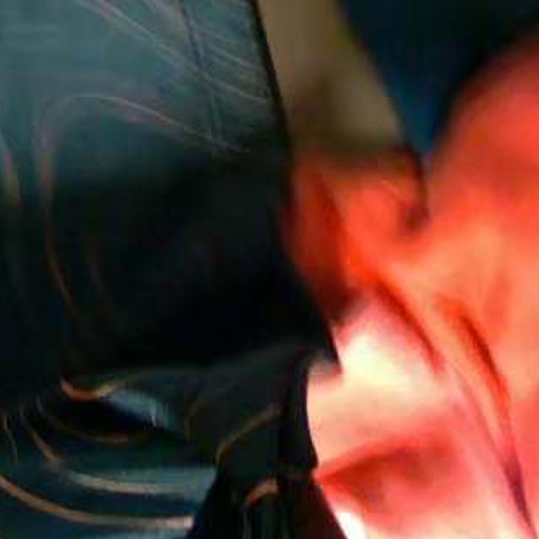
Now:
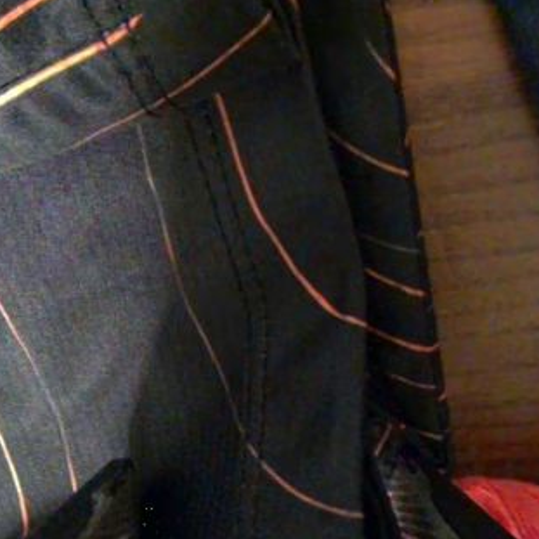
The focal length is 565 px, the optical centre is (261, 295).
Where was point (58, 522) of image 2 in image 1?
on the gripper
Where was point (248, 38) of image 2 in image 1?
out of view
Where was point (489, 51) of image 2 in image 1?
out of view
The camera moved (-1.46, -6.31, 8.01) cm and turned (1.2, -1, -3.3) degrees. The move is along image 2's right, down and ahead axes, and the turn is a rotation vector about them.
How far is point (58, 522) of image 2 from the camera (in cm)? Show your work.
Match in image 1: it moves with the camera, so can't triangulate
Depth by eye ≈ 7.0 cm
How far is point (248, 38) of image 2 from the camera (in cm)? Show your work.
Match in image 1: out of view, so can't triangulate
Depth by eye ≈ 7.4 cm
